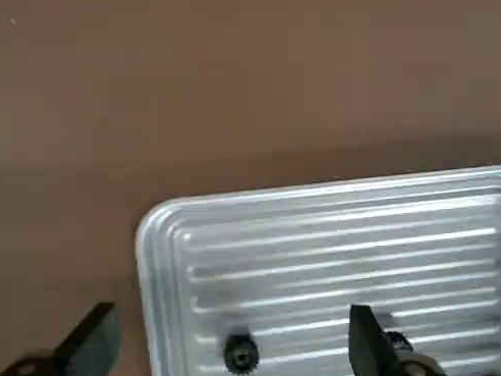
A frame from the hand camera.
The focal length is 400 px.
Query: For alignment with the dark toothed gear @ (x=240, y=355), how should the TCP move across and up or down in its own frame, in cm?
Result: The gripper should go 0.4cm to the left and 7.0cm down.
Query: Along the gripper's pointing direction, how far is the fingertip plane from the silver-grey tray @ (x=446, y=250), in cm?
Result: Roughly 10.4cm ahead of the tips.
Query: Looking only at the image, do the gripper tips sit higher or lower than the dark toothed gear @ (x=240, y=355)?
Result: In the image, the gripper tips appear higher than the dark toothed gear @ (x=240, y=355).
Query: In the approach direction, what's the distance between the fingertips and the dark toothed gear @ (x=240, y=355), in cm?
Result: Roughly 8.4cm ahead of the tips.
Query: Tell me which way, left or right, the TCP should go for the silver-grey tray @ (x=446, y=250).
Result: Confirmed: right.
